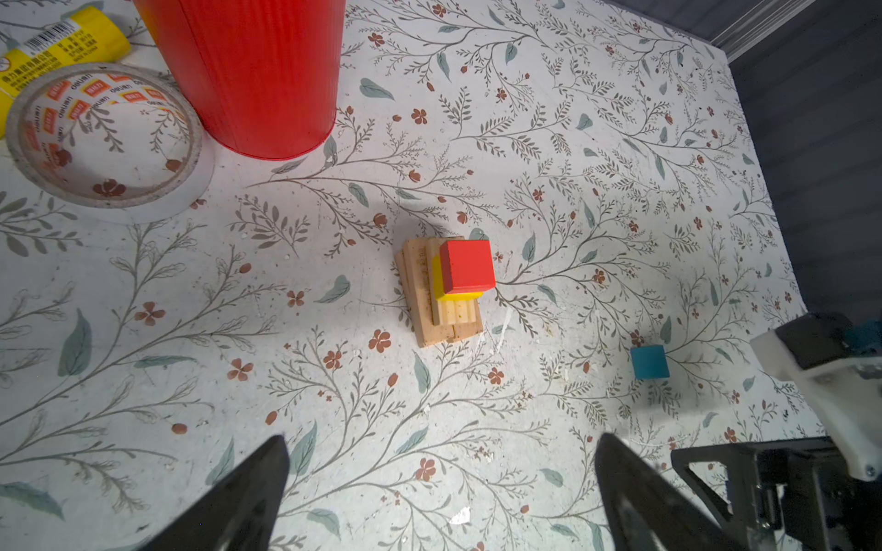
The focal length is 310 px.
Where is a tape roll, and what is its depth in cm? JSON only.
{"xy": [104, 138], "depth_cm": 20.6}
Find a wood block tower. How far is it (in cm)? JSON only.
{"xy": [446, 290], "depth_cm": 19.6}
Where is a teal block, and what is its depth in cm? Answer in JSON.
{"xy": [650, 362], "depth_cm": 32.2}
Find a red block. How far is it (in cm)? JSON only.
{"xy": [466, 267], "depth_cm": 19.4}
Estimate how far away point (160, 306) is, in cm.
19.8
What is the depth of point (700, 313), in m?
0.386
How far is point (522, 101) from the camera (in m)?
0.355
